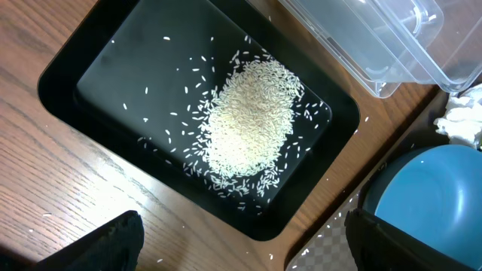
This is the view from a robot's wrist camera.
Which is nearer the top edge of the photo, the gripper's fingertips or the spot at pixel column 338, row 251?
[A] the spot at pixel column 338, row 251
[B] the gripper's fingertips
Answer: [B] the gripper's fingertips
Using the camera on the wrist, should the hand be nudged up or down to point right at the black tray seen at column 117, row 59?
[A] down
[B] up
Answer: [B] up
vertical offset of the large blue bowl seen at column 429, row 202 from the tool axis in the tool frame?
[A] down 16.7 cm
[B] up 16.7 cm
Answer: [A] down 16.7 cm
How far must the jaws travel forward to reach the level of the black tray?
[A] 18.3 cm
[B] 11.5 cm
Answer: [A] 18.3 cm
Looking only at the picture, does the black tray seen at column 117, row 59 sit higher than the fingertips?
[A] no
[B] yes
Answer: [B] yes
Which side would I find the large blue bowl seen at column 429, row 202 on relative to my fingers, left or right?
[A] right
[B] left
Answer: [A] right
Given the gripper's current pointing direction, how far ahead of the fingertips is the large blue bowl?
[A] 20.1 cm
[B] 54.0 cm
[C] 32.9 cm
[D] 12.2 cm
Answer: [A] 20.1 cm
